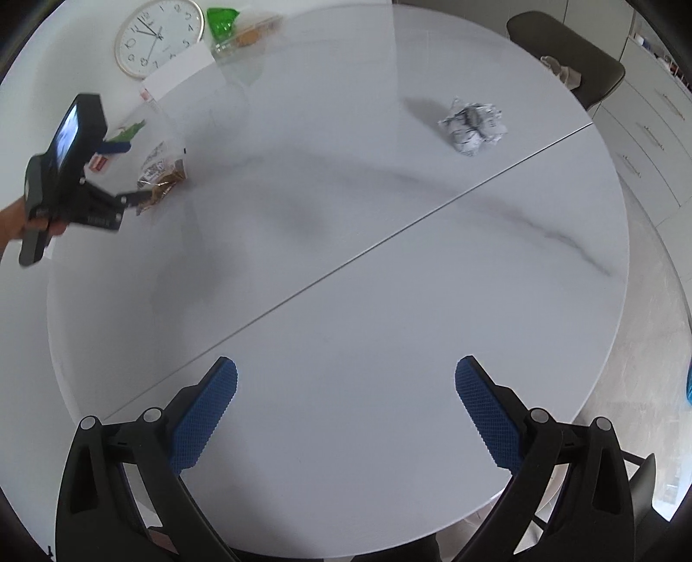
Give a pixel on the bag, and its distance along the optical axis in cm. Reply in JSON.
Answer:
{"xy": [161, 177], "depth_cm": 27.5}

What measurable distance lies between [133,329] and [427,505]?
13.71 inches

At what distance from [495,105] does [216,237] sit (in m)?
0.377

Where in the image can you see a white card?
[177,71]

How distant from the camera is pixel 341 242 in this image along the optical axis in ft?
0.731

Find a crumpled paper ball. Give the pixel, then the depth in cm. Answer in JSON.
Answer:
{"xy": [471, 123], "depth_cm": 20.0}

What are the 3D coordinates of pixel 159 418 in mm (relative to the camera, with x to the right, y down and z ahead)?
(-58, 41, 61)

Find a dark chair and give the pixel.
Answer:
(567,56)

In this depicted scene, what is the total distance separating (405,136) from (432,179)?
64 millimetres

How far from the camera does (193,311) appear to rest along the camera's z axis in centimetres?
23.0

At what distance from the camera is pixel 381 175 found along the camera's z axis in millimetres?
236

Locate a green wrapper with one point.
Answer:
(220,21)

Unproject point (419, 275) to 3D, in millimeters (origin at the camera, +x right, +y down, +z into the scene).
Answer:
(59, -8, 204)

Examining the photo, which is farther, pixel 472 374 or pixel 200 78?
pixel 200 78

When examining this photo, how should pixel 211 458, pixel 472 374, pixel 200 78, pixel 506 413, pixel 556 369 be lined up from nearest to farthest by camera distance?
pixel 506 413 → pixel 472 374 → pixel 556 369 → pixel 211 458 → pixel 200 78

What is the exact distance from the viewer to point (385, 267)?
21.0 cm

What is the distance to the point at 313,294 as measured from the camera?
0.214m

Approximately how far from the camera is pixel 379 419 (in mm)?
178

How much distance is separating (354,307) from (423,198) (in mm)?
114

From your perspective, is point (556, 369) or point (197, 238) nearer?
point (556, 369)

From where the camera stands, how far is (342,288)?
211mm

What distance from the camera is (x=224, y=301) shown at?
0.227 m

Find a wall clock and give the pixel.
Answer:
[158, 36]
